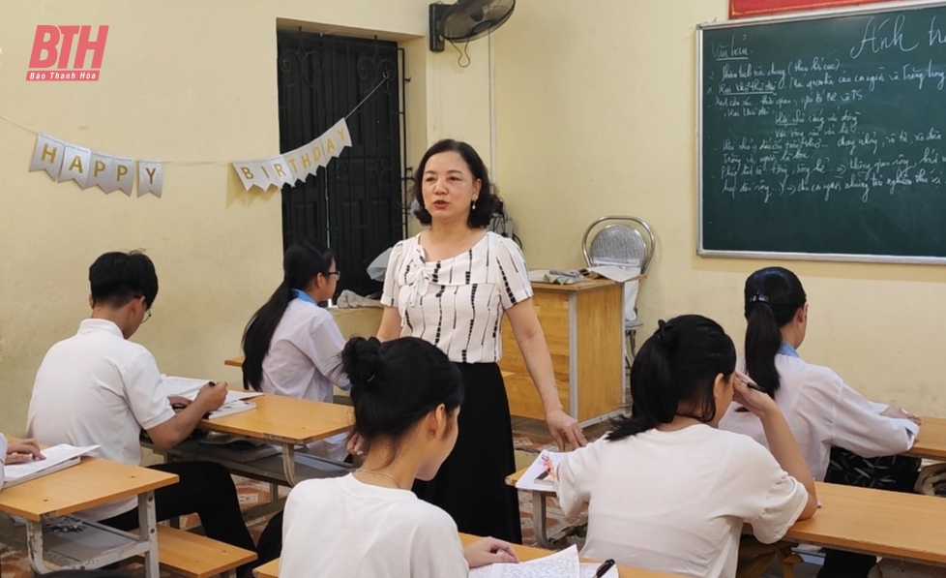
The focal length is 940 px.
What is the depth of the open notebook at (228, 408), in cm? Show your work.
Endpoints: (162, 383), (254, 407)
Actual size ≈ 33.2 cm
Apparent size = √((254 − 162)² + (407 − 383)²) = 95 px
Depth = focal length × actual size ÷ apparent size = 940 × 33.2 ÷ 95 = 328.5 cm
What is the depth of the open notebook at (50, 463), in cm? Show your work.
Endpoints: (2, 477), (99, 445)
Actual size ≈ 26.0 cm
Apparent size = √((99 − 2)² + (477 − 445)²) = 102 px
Depth = focal length × actual size ÷ apparent size = 940 × 26.0 ÷ 102 = 239.6 cm
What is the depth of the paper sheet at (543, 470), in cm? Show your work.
Endpoints: (515, 486), (566, 453)
Actual size ≈ 15.1 cm
Apparent size = √((566 − 515)² + (486 − 453)²) = 61 px
Depth = focal length × actual size ÷ apparent size = 940 × 15.1 ÷ 61 = 232.7 cm
